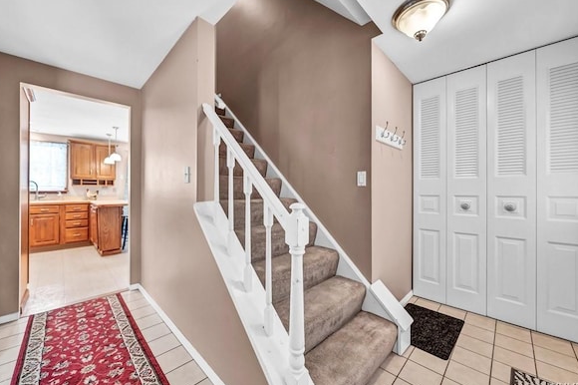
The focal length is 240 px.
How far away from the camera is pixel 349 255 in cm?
211

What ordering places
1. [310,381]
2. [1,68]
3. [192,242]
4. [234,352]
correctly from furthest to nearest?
[1,68] → [192,242] → [234,352] → [310,381]

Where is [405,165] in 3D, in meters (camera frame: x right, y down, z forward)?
(1.19, -0.28, 2.47)

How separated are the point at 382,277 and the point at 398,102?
5.42ft

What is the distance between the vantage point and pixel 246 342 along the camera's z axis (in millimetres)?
1279

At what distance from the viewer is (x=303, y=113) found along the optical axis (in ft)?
7.99

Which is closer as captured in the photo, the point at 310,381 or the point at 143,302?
the point at 310,381

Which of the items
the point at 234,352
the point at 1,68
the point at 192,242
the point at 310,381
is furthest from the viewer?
the point at 1,68

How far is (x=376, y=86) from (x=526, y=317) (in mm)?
2299

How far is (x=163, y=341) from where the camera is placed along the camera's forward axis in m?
1.98

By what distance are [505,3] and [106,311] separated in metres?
4.10

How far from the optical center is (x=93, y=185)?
18.9 ft

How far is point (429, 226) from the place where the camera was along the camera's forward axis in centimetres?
253

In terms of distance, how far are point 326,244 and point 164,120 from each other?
75.3 inches

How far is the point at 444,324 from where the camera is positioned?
2108 mm

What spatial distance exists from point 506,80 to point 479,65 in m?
0.27

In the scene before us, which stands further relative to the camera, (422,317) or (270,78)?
(270,78)

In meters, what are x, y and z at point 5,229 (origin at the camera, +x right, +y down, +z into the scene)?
(-2.58, 0.34, 2.20)

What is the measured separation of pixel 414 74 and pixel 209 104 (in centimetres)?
203

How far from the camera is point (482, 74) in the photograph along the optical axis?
2195 mm

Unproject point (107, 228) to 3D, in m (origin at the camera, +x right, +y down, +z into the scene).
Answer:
(-3.29, 0.65, 4.37)

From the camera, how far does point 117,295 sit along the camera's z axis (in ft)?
9.16

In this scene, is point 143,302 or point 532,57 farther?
point 143,302
